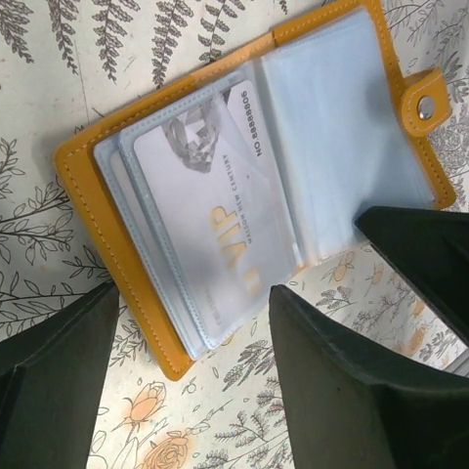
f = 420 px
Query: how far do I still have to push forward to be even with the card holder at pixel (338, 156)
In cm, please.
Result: 6.2cm in the pointing direction.
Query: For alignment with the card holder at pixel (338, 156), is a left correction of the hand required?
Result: no
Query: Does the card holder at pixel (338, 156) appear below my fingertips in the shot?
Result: No.
